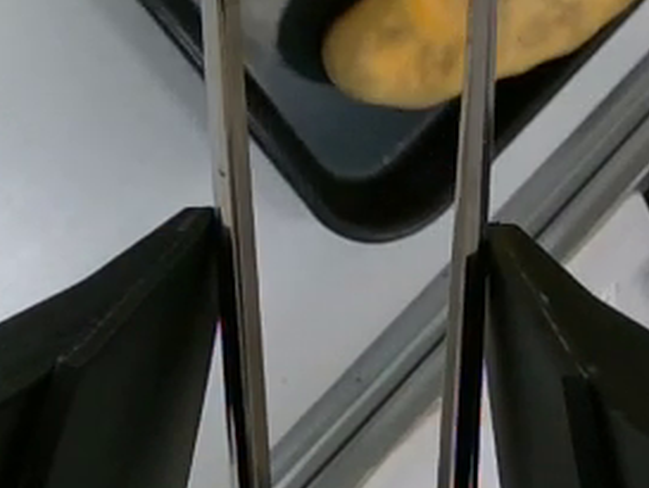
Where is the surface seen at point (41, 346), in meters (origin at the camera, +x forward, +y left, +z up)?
(0.094, 0.027, -0.010)

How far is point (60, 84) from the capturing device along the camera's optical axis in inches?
10.83

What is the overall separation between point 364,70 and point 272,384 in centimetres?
12.8

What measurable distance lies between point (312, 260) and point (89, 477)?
9.97 inches

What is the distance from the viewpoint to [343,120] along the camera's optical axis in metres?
0.327

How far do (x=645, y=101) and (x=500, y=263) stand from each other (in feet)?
1.041

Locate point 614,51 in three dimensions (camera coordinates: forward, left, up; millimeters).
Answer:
(386, -124, 82)

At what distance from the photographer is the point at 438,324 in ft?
1.288

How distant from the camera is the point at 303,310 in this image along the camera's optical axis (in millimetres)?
351

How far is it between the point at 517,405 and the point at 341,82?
0.666 feet

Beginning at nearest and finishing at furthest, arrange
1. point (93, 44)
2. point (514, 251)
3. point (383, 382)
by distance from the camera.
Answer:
point (514, 251) → point (93, 44) → point (383, 382)

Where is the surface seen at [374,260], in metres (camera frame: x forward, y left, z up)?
(0.360, -0.019, -0.006)

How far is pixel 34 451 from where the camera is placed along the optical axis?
79 millimetres

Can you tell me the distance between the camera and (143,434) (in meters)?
0.111

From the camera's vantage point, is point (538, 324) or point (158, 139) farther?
point (158, 139)

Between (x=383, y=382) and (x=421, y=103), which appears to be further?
(x=383, y=382)

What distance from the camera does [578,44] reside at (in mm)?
325

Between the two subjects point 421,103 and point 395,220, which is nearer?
point 421,103

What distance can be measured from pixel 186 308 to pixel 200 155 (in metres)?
0.181

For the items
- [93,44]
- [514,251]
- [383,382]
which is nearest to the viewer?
[514,251]

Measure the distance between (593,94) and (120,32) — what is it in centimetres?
20.8

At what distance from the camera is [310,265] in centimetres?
34.5

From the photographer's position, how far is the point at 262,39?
0.985 ft
